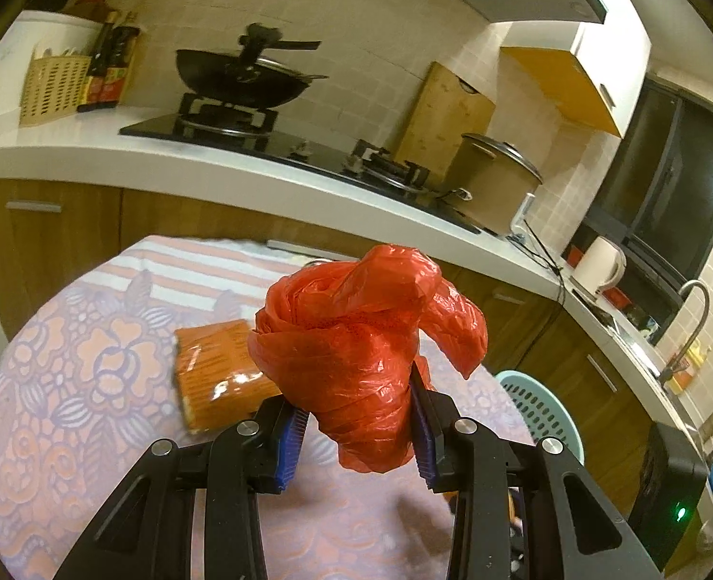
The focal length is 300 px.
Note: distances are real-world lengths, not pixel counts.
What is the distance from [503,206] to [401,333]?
2.453ft

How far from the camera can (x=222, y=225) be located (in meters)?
0.367

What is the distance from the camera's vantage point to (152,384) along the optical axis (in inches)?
6.99

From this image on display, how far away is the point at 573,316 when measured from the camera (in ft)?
2.210

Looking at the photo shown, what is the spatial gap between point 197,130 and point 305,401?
0.553 metres

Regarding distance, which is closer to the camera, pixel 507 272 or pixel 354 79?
pixel 507 272

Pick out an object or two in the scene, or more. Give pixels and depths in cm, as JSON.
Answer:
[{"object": "orange snack wrapper", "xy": [219, 369], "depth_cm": 19.8}, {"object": "crumpled red plastic bag", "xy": [363, 346], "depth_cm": 8.5}, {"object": "kitchen counter", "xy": [215, 173], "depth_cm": 31.1}]

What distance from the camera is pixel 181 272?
11.10 inches

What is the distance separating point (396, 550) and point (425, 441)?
16.8 cm

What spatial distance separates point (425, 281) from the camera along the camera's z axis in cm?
8.1

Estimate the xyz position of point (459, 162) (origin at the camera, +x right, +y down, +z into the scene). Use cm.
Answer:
(28.3, -35.4, 72.5)

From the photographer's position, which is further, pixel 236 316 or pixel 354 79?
pixel 354 79

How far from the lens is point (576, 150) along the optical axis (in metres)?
0.952

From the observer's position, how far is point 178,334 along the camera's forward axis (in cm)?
22.2

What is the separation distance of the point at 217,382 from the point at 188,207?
0.260 metres

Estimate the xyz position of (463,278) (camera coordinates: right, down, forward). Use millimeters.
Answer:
(219, -25, 573)

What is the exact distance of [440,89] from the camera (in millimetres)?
811

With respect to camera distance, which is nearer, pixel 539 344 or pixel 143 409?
pixel 143 409
